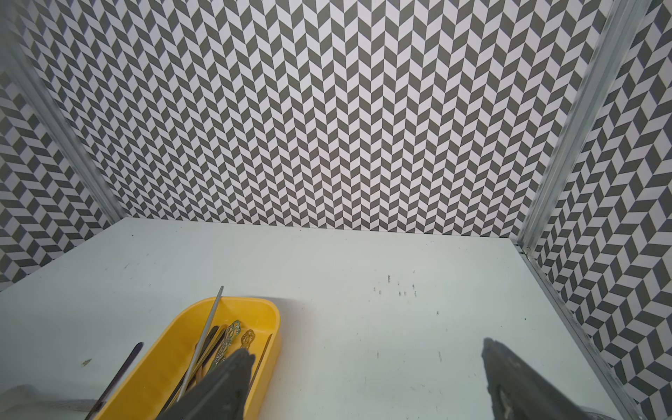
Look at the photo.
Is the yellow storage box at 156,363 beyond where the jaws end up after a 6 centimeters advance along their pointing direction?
Yes.
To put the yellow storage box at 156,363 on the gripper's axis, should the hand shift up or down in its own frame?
The gripper should go down.
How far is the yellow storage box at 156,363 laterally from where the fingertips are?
I'd say 27.5 centimeters to the left.
